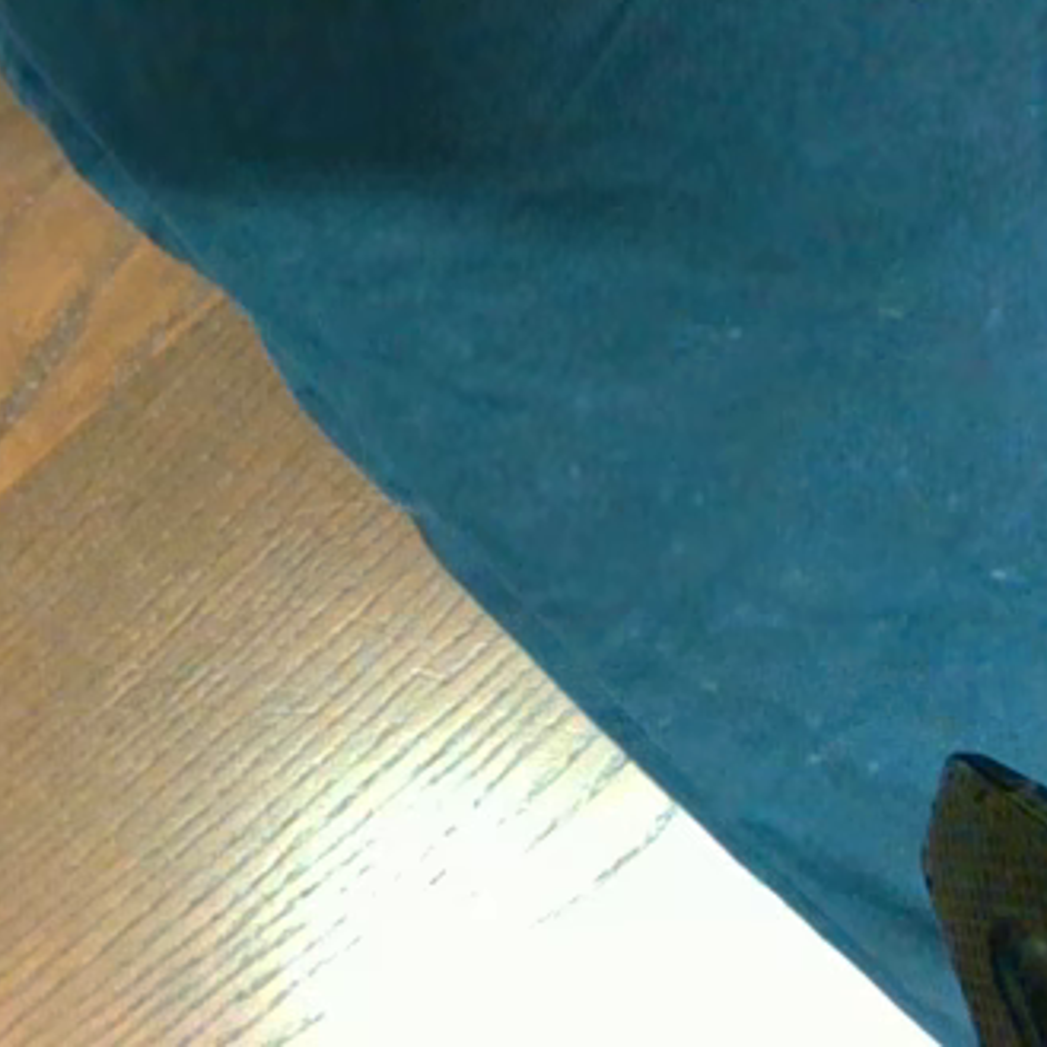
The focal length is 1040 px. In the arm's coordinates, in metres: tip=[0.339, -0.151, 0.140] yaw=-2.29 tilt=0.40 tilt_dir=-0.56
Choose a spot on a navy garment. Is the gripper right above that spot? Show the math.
Navy garment: pixel (819, 249)
Going straight down, the gripper lands at: (456, 594)
Error right in the image ≈ 0.078 m
Error up in the image ≈ 0.079 m
Image right, in the arm's axes = (cos(yaw), sin(yaw)) = (cos(-2.29), sin(-2.29)) = (-0.659, -0.752)
Image up, in the arm's axes = (-sin(yaw), cos(yaw)) = (0.752, -0.659)
Move = error right · image right + error up · image up = 0.078 · (-0.659, -0.752) + 0.079 · (0.752, -0.659) = (0.008, -0.111) m
Goal = tip + move = (0.339, -0.151) + (0.008, -0.111) = (0.347, -0.262) m
Length of the move = √(0.008² + (-0.111)²) = 0.111 m
Lined up (within 0.02 m)? 0.111 ≥ 0.02, so no
